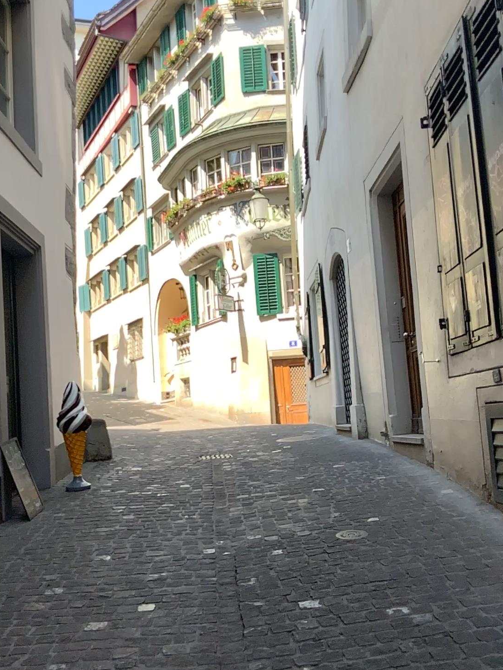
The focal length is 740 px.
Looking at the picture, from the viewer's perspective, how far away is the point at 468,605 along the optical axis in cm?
309

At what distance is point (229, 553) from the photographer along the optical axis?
4.16 m

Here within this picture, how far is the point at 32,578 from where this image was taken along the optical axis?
12.8ft

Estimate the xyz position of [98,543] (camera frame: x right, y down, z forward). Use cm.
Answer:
(-94, 128, 449)

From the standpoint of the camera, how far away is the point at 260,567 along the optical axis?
3.88m

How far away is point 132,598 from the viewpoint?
3522mm

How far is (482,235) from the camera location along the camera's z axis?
455 centimetres

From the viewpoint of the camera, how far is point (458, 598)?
318cm

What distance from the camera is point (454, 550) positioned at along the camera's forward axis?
383 centimetres

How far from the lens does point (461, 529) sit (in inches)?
164
